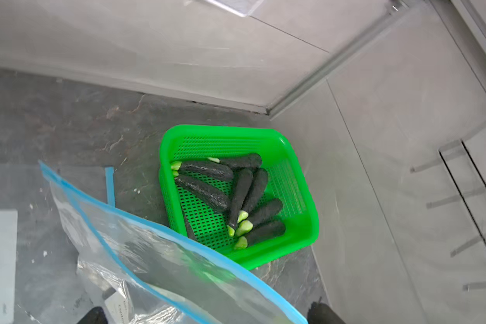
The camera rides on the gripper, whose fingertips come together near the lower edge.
lateral gap from the gripper to the green basket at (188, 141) (centimeters) ... left: 4.0
the green basket forward distance from tips along the approach axis (centimeters) ... 41.3
